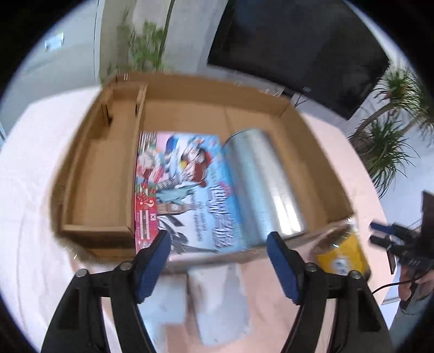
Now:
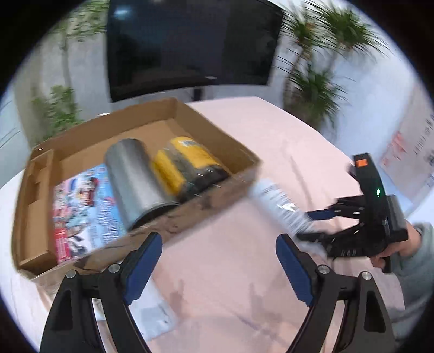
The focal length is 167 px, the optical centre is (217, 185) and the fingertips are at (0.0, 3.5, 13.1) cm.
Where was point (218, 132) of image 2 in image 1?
[327, 162]
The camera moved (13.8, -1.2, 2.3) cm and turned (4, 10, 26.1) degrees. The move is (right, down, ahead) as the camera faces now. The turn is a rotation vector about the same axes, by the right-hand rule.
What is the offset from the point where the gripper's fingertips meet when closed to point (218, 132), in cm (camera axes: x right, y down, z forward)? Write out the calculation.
Match in image 1: (327, 162)
Lens distortion: too large to triangulate
Depth: about 32.9 cm
Right of the camera: about 0.2 cm
Down from the camera: about -10.9 cm
From the fingertips = (right, down, depth) - fingertips = (0.2, -10.9, 32.9) - (0.0, 3.5, 13.1) = (0.2, -14.4, 19.8) cm
Between the fingers? no
